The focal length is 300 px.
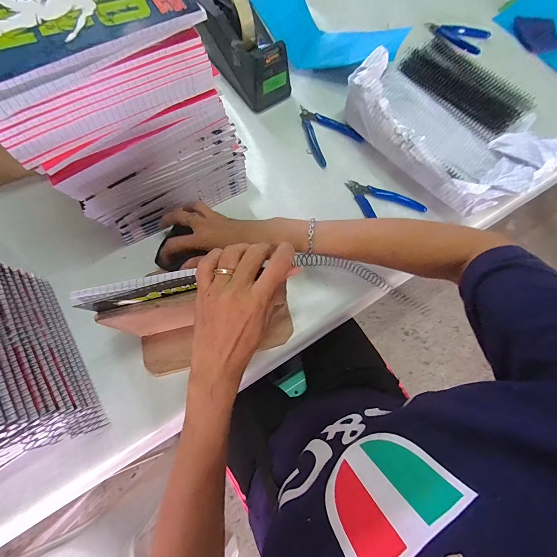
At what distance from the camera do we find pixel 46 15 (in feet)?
0.83

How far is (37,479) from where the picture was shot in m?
0.35

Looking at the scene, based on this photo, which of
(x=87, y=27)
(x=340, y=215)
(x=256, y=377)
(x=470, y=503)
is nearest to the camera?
(x=470, y=503)

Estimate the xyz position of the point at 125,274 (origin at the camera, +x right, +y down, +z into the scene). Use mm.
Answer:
(-219, -6, 437)

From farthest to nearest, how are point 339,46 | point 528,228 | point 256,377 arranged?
point 528,228 > point 339,46 > point 256,377

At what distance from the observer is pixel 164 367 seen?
39.5cm

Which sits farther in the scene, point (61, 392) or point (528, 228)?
point (528, 228)

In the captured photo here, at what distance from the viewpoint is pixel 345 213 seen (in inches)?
18.34

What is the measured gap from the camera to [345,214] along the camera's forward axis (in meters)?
0.47

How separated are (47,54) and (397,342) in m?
1.18

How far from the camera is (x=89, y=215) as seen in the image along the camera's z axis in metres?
0.37

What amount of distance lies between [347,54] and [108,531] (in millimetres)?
949

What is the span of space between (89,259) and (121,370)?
0.546 feet

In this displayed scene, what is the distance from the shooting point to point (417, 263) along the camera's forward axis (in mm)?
333

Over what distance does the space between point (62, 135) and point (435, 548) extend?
1.404 ft

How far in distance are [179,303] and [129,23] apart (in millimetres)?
247

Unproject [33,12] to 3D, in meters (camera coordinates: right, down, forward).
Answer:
(-0.204, -0.222, 0.253)

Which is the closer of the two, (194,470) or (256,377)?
(194,470)

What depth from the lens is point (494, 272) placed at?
11.47 inches

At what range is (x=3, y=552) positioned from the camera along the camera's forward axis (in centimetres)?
90.4

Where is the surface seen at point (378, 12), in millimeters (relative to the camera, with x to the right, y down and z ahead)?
(195, -519, 593)

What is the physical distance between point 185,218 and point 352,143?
0.30 meters

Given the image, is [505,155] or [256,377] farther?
[505,155]
